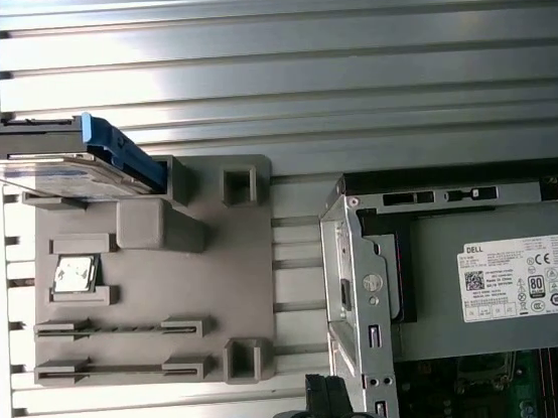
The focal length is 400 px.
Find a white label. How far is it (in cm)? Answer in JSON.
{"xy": [522, 277], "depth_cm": 21.7}
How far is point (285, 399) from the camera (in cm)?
36.9
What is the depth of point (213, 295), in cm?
36.6
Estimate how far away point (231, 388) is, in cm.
37.0
